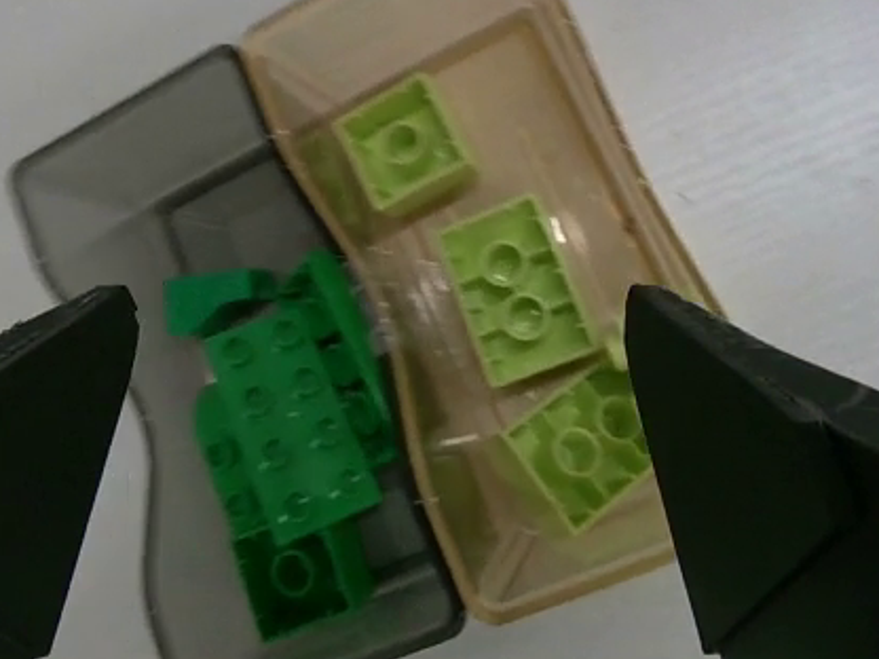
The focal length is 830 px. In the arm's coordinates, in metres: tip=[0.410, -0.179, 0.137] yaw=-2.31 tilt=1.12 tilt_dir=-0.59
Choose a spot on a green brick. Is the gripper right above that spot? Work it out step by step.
Green brick: at (518, 300)
Going straight down, the gripper lands at: (477, 332)
Offset right in the image ~ 0.011 m
Offset up in the image ~ 0.009 m
Image right, in the arm's axes = (cos(yaw), sin(yaw)) = (cos(-2.31), sin(-2.31)) = (-0.674, -0.739)
Image up, in the arm's axes = (-sin(yaw), cos(yaw)) = (0.739, -0.674)
Move = offset right * image right + offset up * image up = 0.011 * (-0.674, -0.739) + 0.009 * (0.739, -0.674) = (-0.001, -0.014) m
Goal = tip + move = (0.410, -0.179) + (-0.001, -0.014) = (0.409, -0.193) m
Distance to move = sqrt((-0.001)**2 + (-0.014)**2) = 0.014 m
Lined up (within 0.02 m)? 0.014 < 0.02, so yes
